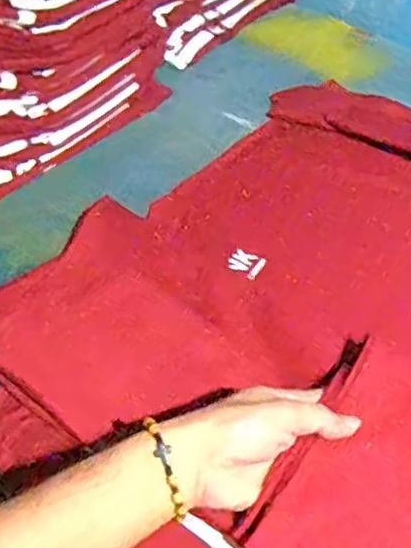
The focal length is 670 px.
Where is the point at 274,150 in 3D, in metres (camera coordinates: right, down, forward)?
(0.071, -0.130, 0.700)

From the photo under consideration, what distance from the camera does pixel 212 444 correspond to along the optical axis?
17.09 inches

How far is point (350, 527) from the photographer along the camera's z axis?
45.5cm

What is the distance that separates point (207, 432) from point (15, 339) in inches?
8.47

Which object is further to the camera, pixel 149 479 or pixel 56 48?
pixel 56 48

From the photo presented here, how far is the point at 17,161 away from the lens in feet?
2.219

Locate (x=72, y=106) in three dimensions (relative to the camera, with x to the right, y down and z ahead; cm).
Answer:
(-14.3, -18.0, 70.0)

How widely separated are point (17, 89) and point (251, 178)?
25.0 cm

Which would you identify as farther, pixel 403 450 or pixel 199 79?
pixel 199 79

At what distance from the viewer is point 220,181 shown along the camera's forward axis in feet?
2.227

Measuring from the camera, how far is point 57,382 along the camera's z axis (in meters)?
0.573

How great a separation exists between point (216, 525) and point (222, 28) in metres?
0.629

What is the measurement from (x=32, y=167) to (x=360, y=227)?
34.2 centimetres

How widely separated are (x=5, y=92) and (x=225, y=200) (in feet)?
0.787

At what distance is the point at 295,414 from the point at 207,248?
23.4 cm

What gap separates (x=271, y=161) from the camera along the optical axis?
0.693 metres

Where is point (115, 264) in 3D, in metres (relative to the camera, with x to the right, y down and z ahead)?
(-0.084, -0.009, 0.613)

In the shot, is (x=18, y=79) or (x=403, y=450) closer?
(x=403, y=450)

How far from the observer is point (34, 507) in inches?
15.82

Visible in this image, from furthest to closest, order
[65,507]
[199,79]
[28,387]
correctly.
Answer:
[199,79]
[28,387]
[65,507]

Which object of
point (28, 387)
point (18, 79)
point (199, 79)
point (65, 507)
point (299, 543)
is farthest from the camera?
point (199, 79)

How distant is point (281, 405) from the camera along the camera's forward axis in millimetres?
448

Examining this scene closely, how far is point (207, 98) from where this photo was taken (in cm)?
80.5
